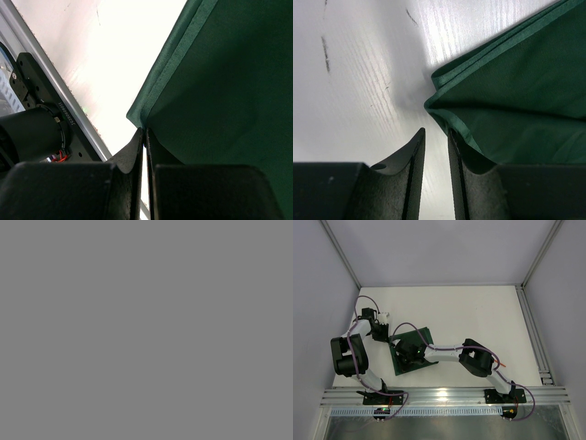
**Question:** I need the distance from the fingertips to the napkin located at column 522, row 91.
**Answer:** ~8.9 cm

